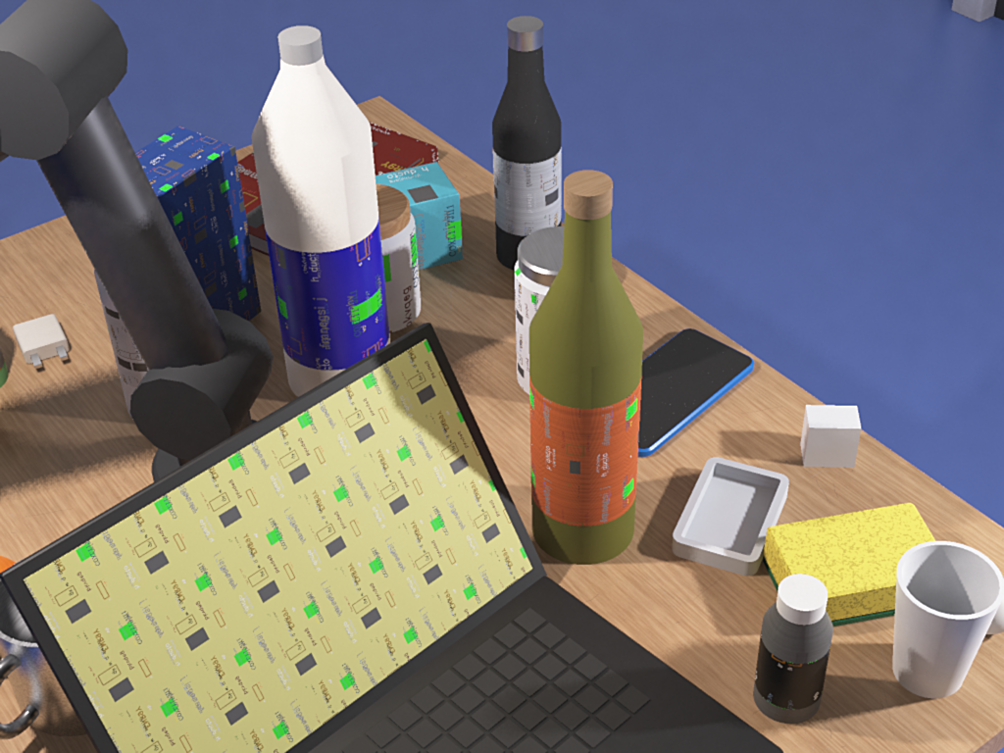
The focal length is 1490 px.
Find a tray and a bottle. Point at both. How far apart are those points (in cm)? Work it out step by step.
Tray: pixel (729, 516), depth ~ 110.9 cm
Bottle: pixel (320, 217), depth ~ 110.0 cm
Offset across the image ~ 37.6 cm
Depth offset = 110.9 - 110.0 = 0.9 cm
Total distance = sqrt(offset across the image**2 + depth offset**2) = sqrt(37.6**2 + 0.9**2) = 37.6 cm
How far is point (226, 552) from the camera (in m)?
0.920
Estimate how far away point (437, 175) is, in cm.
135.2
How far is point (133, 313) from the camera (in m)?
1.011
